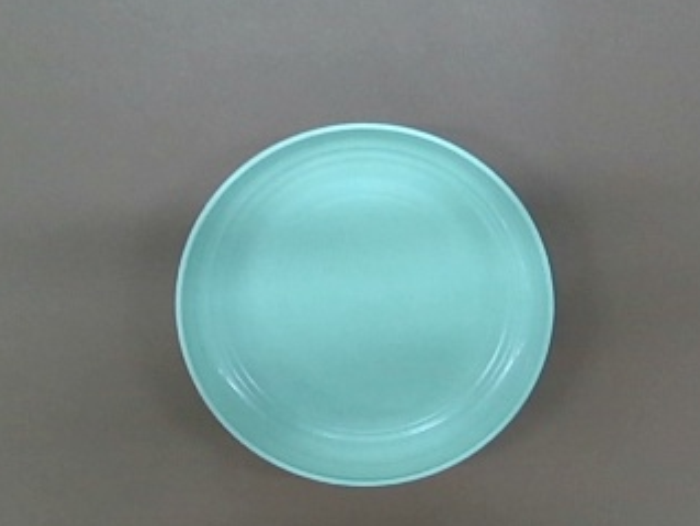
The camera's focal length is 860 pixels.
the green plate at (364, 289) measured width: 19.8 cm
